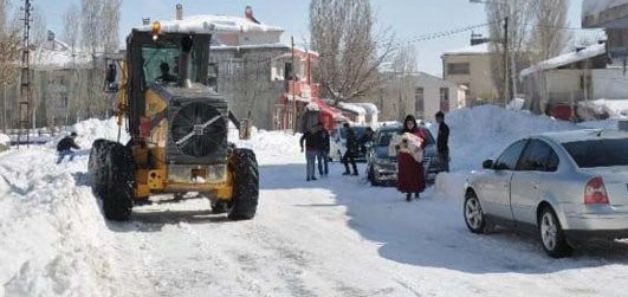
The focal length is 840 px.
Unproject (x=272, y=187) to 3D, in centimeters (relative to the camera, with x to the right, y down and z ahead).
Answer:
(-102, 96, 2059)

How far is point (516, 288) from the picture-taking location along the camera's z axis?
7875mm

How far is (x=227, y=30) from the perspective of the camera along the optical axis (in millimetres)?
73433

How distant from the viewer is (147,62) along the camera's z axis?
14218 millimetres

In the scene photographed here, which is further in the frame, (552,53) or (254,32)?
(254,32)

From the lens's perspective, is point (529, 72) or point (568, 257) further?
point (529, 72)

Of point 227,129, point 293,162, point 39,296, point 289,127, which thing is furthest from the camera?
point 289,127

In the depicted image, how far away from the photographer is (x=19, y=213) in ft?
32.5

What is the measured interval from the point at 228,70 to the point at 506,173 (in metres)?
54.3

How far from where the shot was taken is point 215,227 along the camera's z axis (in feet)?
41.8

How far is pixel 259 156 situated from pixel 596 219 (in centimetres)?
2742

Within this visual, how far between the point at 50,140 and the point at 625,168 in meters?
44.0

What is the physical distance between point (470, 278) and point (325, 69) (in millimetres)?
60234

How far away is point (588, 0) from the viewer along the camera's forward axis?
20023 mm

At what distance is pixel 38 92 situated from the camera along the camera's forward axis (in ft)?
235

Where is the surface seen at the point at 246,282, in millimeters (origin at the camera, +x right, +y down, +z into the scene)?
(-673, 1335, 8382)

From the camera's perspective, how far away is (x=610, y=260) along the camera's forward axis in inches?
361

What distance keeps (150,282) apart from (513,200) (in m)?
4.74

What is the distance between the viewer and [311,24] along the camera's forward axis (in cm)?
6659

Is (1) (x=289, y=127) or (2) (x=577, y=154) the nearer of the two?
(2) (x=577, y=154)

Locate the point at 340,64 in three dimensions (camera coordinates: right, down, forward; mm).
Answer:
(2103, -6783, 67501)

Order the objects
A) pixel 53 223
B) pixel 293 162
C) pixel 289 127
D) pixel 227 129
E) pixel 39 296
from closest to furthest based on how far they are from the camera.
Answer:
pixel 39 296 < pixel 53 223 < pixel 227 129 < pixel 293 162 < pixel 289 127

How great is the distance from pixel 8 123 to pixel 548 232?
212 feet
